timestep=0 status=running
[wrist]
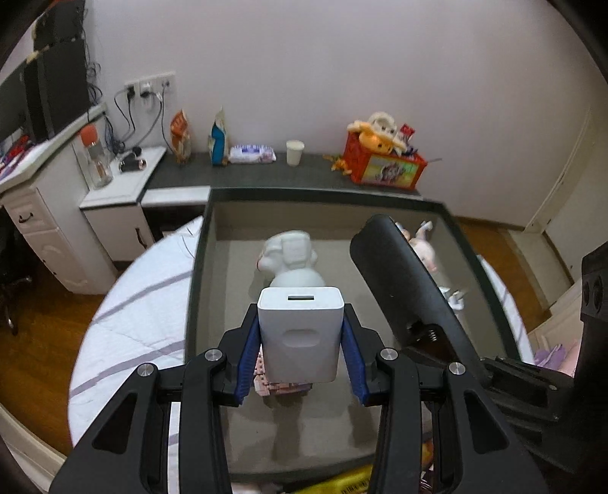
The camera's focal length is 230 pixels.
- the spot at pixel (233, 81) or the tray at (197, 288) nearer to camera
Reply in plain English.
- It looks like the tray at (197, 288) is nearer.
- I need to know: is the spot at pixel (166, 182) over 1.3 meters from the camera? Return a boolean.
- False
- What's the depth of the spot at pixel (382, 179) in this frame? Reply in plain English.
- Around 0.936 meters.
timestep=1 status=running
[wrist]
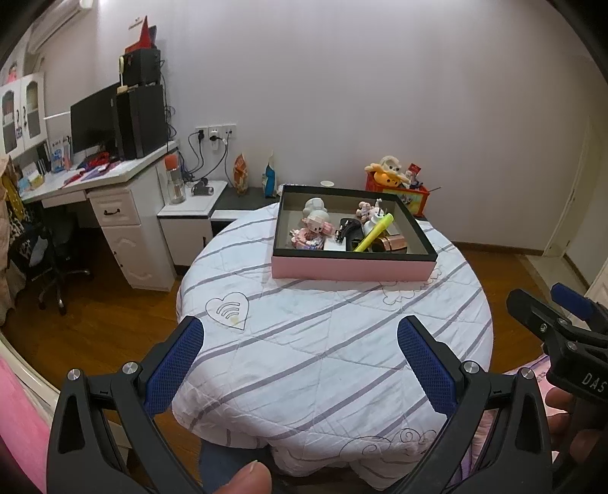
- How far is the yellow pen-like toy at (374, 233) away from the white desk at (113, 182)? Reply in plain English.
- It comes to 1.033 meters.
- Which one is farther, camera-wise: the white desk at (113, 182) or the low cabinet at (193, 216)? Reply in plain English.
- The low cabinet.
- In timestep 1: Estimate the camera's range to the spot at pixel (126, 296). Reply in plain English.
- Depth: 1.136 meters.
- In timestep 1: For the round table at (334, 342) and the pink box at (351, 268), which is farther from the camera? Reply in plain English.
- Looks like the pink box.
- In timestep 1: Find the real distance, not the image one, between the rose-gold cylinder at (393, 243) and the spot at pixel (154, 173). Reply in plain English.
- Looks like 1.128 meters.
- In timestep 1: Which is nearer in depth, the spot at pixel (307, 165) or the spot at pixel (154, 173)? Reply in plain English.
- The spot at pixel (154, 173) is closest.
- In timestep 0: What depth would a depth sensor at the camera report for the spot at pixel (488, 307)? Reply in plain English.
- Roughly 0.183 meters from the viewpoint.
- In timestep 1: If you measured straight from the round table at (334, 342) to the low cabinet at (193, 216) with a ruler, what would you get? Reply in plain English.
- They're about 0.989 meters apart.
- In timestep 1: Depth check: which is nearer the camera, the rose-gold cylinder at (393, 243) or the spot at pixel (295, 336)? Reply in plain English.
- Pretty sure it's the spot at pixel (295, 336).
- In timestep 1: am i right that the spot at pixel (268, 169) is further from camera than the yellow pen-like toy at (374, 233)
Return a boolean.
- True
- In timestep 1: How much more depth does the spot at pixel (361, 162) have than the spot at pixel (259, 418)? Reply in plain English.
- Around 1.086 meters, I think.
